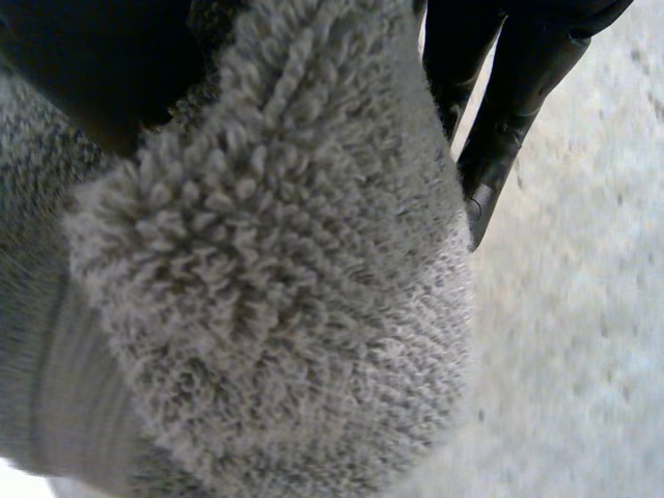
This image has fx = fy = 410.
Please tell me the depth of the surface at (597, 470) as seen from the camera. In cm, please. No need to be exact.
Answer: I'd say 41 centimeters.
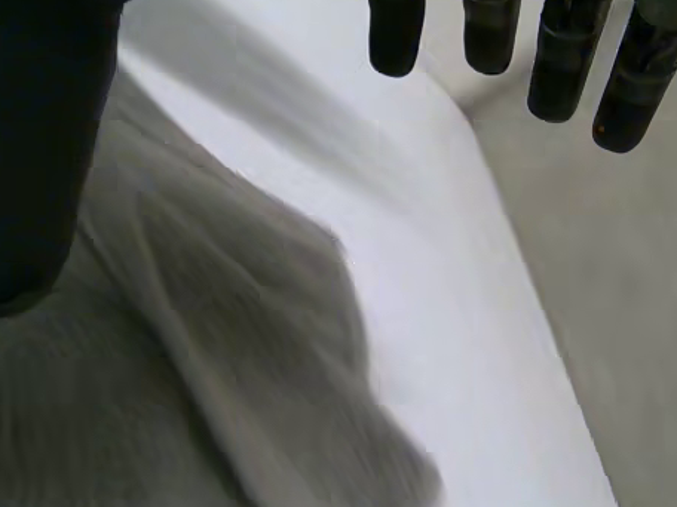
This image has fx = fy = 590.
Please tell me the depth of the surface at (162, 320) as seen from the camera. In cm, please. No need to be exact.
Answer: I'd say 20 centimeters.
